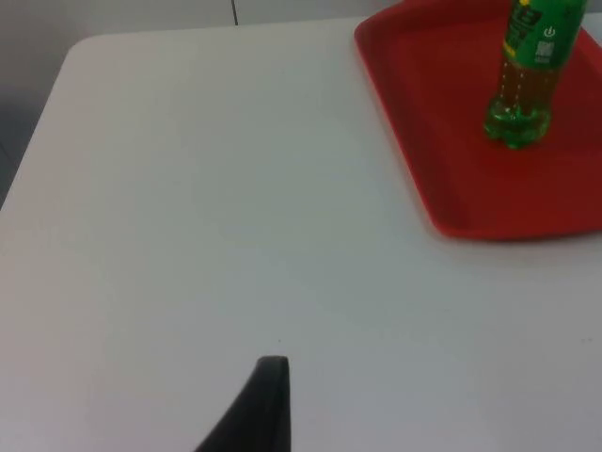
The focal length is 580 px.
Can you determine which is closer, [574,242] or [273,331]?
[273,331]

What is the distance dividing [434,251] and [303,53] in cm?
32.5

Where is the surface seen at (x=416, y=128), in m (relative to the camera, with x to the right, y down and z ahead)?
(0.114, -0.110, 0.588)

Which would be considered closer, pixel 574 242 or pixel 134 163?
pixel 574 242

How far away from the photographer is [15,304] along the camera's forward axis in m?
0.48

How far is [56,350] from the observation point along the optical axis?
449 millimetres

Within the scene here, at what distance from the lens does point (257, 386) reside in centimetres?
10.2

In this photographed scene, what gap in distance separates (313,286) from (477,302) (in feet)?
0.43

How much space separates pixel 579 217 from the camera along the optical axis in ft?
1.63

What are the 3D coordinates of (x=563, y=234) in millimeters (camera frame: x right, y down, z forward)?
(212, -2, 476)

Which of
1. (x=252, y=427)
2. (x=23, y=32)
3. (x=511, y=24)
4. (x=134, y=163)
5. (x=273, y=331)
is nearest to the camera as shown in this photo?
(x=252, y=427)

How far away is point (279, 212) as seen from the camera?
527 millimetres

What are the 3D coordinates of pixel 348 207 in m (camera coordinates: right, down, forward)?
(0.040, -0.026, 0.526)

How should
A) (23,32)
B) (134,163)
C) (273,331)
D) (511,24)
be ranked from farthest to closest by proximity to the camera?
(23,32) > (134,163) > (511,24) > (273,331)

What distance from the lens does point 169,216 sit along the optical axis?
20.95 inches

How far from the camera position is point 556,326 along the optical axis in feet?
1.44

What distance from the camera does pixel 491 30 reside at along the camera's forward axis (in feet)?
2.27

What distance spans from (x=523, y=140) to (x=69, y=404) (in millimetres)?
454

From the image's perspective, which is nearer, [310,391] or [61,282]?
[310,391]

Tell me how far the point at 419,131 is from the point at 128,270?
0.31m

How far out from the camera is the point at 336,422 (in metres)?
0.40

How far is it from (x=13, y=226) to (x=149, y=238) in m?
0.13

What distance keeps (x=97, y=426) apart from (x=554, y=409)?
1.037ft
